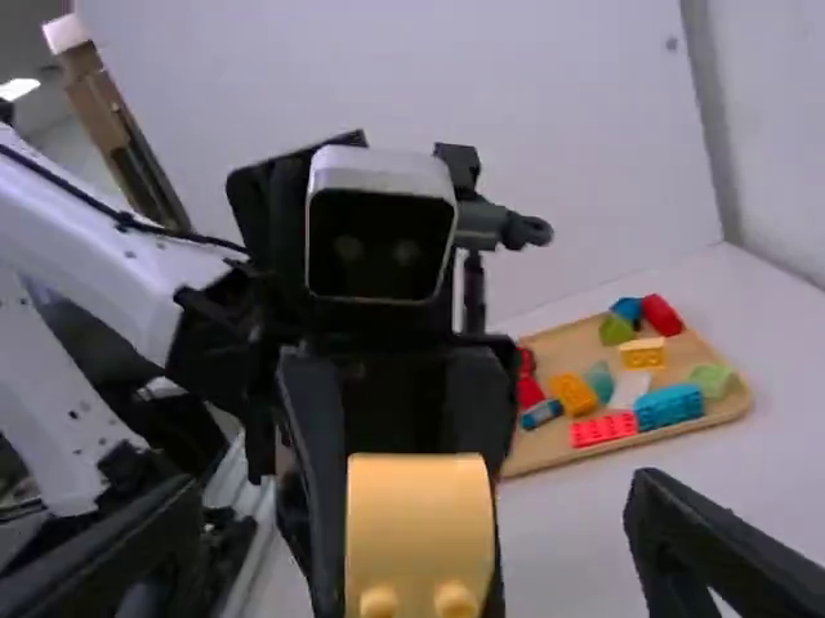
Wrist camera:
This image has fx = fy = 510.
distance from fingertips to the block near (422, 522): 1.2 cm
